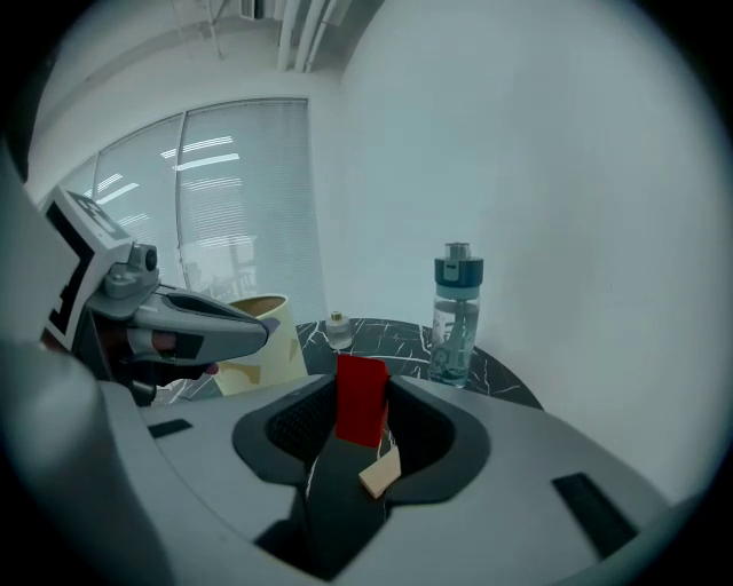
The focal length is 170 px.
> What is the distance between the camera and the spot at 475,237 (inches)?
17.4 in
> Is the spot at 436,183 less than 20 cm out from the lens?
No
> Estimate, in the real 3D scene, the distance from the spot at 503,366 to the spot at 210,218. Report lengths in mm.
1760 mm
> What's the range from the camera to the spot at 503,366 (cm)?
30.9 cm
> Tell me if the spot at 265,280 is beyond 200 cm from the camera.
No
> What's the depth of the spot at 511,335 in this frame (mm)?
381 mm
